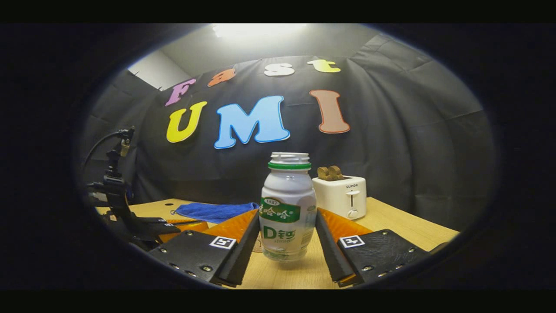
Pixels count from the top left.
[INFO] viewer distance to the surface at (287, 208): 12 cm.
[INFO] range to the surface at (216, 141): 65 cm.
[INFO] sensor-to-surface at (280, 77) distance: 60 cm.
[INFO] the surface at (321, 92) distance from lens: 56 cm.
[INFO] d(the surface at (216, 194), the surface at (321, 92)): 77 cm.
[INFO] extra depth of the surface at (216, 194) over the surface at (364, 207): 33 cm.
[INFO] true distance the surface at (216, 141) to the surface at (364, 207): 69 cm.
